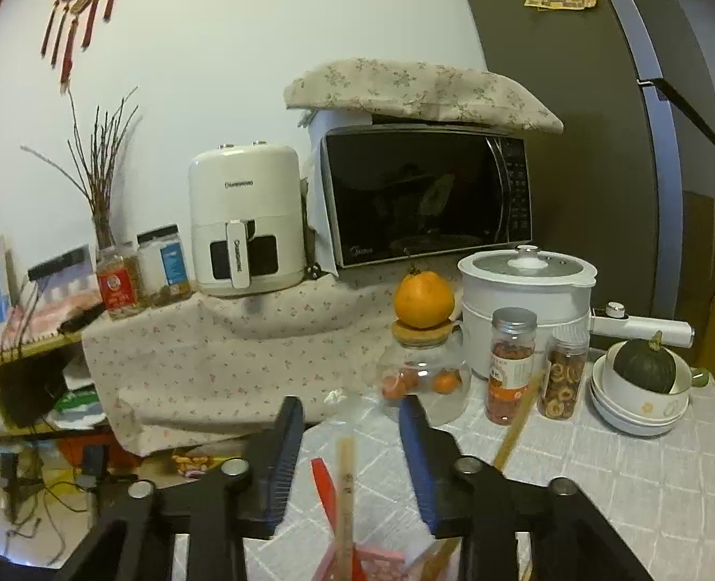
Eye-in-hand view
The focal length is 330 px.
If I'm looking through this camera, how far away is the spot at column 415, row 380? Answer in a sentence. The z-distance from the camera to the spot at column 415, row 380 is 40.5 cm.
how much deeper in the frame is the spot at column 560, row 289 than the spot at column 257, row 522
Answer in a sentence. From the viewpoint, the spot at column 560, row 289 is farther than the spot at column 257, row 522 by approximately 31.3 cm.
What's the 3D distance the spot at column 441, row 326 to the spot at column 560, row 289? Answer in a sentence. The spot at column 441, row 326 and the spot at column 560, row 289 sit about 17.2 cm from each other.
Is the spot at column 280, row 120 or the spot at column 441, row 326 the nearer one? Answer in a sentence. Comparing the spot at column 280, row 120 with the spot at column 441, row 326, the nearer to the camera is the spot at column 441, row 326.
The spot at column 355, row 364 closer than 30 cm to the lens? Return a boolean. false
What's the distance to the spot at column 393, row 219 from the camera position? Answer in a sentence. In this image, the depth of the spot at column 393, row 219 is roughly 57.2 cm.
